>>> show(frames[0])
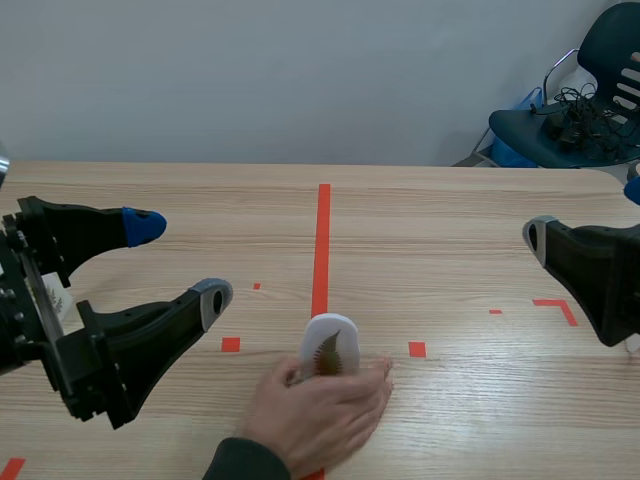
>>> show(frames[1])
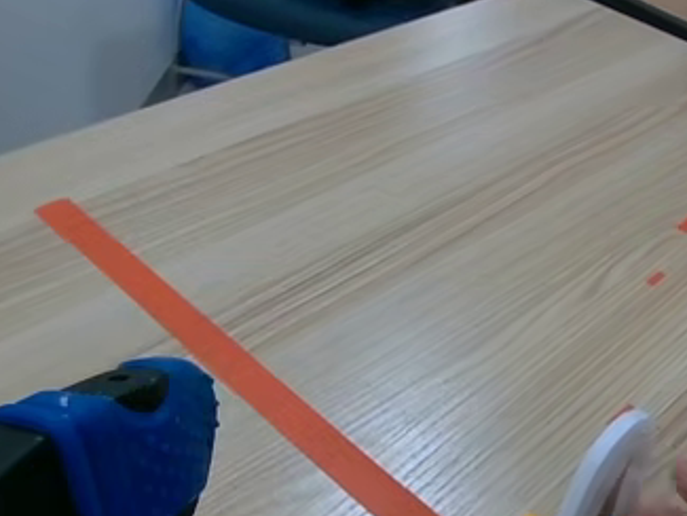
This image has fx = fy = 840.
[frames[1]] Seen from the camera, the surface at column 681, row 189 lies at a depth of 54.1 cm.
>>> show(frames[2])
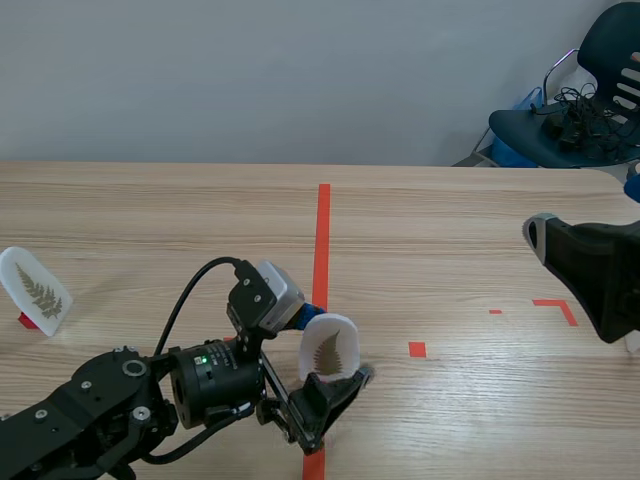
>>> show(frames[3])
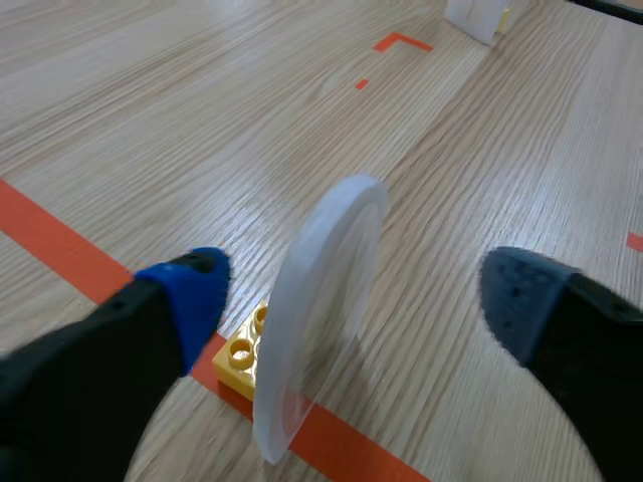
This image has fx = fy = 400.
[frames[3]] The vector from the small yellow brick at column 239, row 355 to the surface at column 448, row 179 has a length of 16.5 cm.
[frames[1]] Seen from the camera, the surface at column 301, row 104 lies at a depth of 60.8 cm.
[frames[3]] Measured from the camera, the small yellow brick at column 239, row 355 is 15.0 cm away.
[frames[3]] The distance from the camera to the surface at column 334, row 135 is 25.6 cm.
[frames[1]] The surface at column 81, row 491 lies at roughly 9.0 cm from the camera.
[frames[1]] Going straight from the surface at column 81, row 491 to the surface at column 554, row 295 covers 38.7 cm.
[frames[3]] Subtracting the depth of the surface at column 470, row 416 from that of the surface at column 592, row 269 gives 5.3 cm.
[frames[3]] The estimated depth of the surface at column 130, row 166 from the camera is 22.0 cm.
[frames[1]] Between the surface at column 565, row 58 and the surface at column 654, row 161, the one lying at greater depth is the surface at column 565, row 58.
